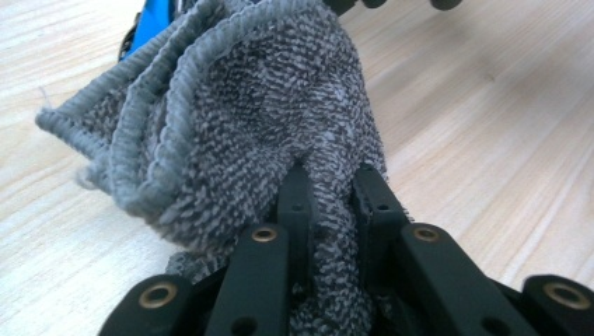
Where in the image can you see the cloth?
(x=240, y=118)

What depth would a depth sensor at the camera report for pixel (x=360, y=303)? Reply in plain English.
Along the camera's viewing axis, pixel (x=360, y=303) is 8cm out.

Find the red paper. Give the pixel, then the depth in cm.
I can't see the red paper here.

